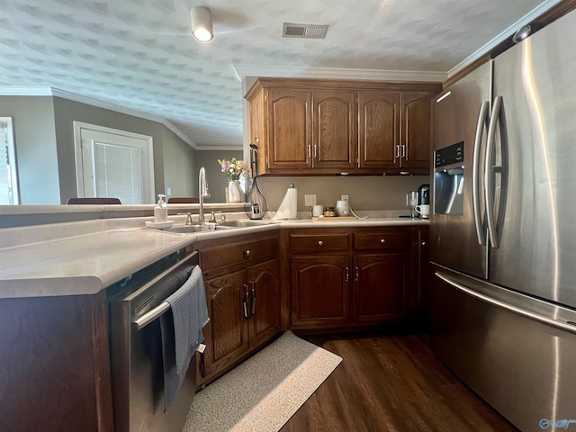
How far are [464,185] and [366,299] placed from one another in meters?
1.08

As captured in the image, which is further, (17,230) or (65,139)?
(65,139)

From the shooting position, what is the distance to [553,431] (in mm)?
988

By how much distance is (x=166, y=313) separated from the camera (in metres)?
0.80

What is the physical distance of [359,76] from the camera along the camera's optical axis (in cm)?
243

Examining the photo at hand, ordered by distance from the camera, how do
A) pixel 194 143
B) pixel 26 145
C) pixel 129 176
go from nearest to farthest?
pixel 26 145
pixel 129 176
pixel 194 143

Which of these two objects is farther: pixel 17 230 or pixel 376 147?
pixel 376 147

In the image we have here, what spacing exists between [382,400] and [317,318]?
70 cm

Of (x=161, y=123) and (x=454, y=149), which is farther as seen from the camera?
(x=161, y=123)

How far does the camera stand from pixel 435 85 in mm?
2367

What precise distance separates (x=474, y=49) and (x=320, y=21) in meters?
1.39

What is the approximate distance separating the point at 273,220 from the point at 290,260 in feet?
1.86

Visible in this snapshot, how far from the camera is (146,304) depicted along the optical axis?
2.36 ft

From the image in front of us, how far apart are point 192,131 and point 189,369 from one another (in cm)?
492

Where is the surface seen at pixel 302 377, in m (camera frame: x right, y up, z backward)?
(0.09, -0.97, -1.53)

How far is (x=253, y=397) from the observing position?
137cm

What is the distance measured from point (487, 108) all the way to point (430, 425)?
5.00 ft

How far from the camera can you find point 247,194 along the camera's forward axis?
2555 mm

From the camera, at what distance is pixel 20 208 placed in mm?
1040

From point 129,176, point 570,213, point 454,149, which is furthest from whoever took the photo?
point 129,176

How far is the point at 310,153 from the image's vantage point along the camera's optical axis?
224 centimetres

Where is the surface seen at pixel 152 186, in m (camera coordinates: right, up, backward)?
(-2.25, 0.49, -4.24)

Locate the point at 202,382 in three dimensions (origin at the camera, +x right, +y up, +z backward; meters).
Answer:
(-0.47, -0.92, -1.40)
